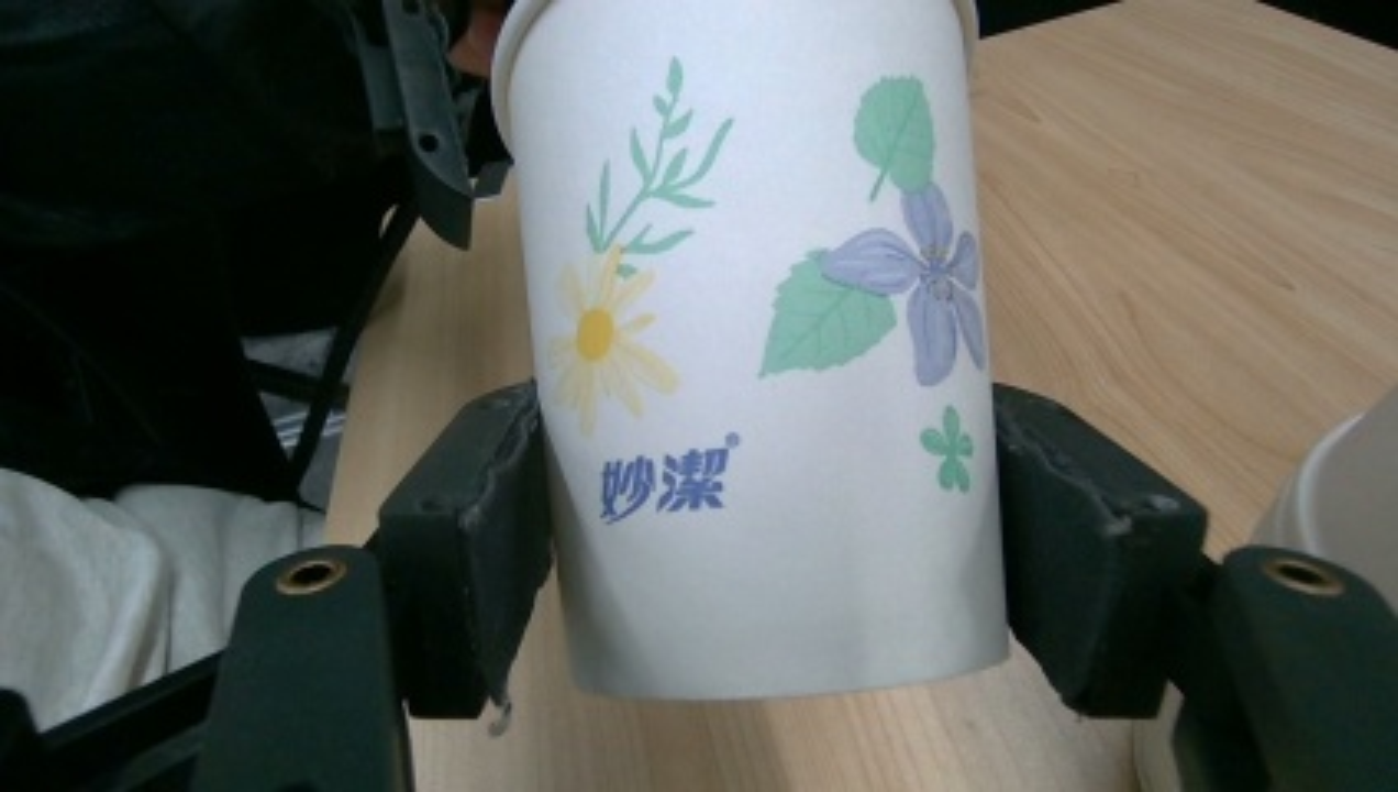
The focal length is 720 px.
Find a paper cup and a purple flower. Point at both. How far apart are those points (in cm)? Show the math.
Paper cup: pixel (740, 133), depth ~ 7.6 cm
Purple flower: pixel (872, 265), depth ~ 7.6 cm
Offset in the image plane ~ 2.0 cm
Depth offset = 7.6 - 7.6 = 0.0 cm
Straight-line distance = sqrt(offset in the image plane**2 + depth offset**2) = sqrt(2.0**2 + 0.0**2) = 2.0 cm
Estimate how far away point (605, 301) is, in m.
0.08
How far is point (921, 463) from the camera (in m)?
0.08
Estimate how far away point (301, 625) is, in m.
0.06
